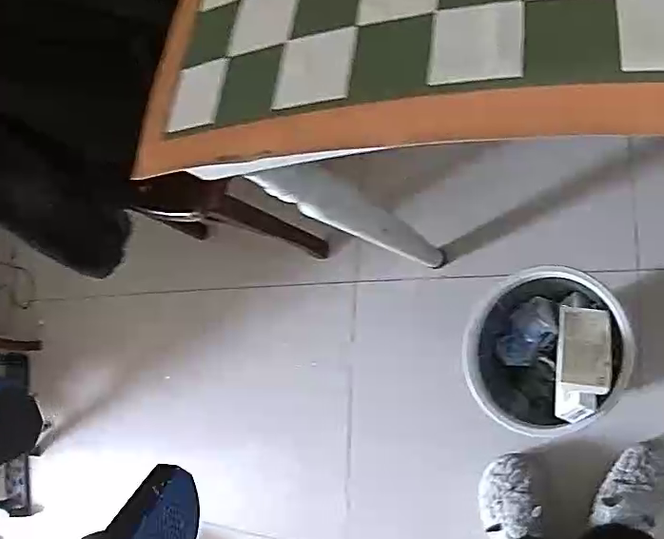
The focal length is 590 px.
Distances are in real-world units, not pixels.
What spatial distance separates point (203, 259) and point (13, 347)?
0.88m

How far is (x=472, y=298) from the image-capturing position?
1150mm

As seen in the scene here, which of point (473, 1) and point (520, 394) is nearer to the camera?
point (473, 1)

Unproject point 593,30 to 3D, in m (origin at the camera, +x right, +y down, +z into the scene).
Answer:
(0.190, -0.186, 0.387)

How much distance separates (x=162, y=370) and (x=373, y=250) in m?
0.69

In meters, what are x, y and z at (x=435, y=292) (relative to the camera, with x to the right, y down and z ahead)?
(0.212, 0.047, 1.195)

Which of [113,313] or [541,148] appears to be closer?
[541,148]

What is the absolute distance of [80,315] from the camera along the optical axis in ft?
5.90

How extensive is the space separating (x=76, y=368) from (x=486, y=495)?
1.36m

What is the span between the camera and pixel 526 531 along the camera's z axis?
2.972 ft

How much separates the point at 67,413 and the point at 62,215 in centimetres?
98.7

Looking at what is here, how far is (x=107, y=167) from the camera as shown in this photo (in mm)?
1034

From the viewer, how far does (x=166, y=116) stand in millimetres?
608

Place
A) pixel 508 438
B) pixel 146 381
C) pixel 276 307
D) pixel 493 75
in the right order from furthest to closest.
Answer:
pixel 146 381 → pixel 276 307 → pixel 508 438 → pixel 493 75

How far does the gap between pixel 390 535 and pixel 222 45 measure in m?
0.99

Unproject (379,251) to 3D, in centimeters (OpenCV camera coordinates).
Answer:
(10.2, -3.9, 128.0)

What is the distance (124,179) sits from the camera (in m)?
1.06

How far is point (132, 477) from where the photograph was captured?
155.2 cm

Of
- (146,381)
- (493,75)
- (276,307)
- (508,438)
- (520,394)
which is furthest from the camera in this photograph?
(146,381)

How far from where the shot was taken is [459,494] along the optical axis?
3.544ft

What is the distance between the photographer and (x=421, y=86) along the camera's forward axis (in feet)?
1.48

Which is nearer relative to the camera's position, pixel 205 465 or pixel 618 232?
pixel 618 232

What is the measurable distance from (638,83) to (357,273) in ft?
3.15
